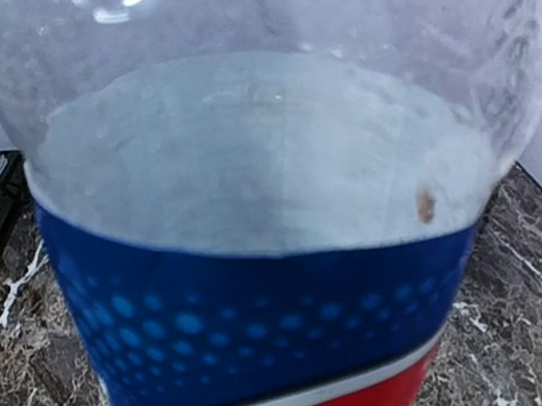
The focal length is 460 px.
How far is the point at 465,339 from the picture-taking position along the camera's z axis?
14.93 inches

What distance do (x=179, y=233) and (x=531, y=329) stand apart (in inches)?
17.99

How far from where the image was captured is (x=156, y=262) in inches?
1.27

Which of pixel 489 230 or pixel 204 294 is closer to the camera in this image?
pixel 204 294

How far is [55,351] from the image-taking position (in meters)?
0.345

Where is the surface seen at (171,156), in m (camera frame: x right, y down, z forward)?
(-0.008, -0.004, 0.035)

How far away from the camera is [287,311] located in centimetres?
3.3

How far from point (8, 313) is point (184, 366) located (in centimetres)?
42.1

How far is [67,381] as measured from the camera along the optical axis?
0.324m

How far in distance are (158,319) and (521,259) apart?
1.739ft

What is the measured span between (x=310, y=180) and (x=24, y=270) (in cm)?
46.4

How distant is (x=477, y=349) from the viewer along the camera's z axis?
1.218ft

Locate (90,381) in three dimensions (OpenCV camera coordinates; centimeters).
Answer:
(-14.4, 14.3, 32.7)

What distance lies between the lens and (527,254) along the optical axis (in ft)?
1.558

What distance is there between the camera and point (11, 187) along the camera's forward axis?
516 millimetres

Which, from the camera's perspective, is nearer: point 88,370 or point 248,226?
point 248,226

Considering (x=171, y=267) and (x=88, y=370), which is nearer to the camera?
(x=171, y=267)

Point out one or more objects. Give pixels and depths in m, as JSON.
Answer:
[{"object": "Pepsi bottle", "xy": [258, 275], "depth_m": 0.032}]
